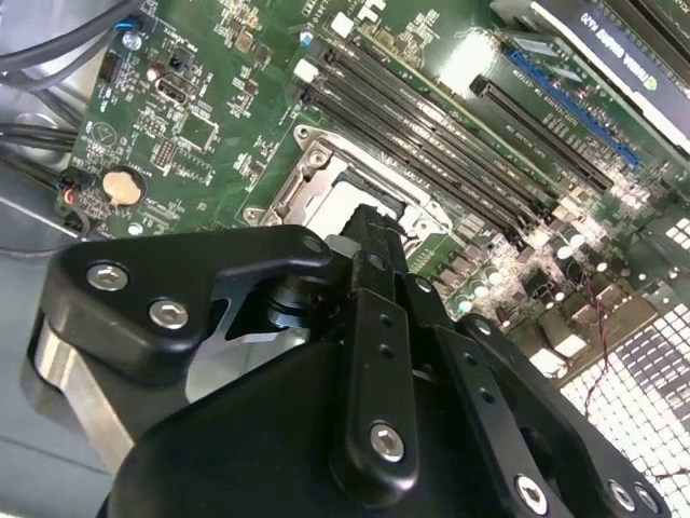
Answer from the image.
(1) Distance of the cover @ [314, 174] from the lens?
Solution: 22.1 cm
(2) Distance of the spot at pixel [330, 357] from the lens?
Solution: 8.4 cm
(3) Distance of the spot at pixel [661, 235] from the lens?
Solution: 23.1 cm
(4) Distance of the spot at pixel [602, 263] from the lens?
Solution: 24.3 cm
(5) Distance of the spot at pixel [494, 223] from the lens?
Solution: 23.8 cm
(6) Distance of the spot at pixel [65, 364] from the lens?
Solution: 7.0 cm
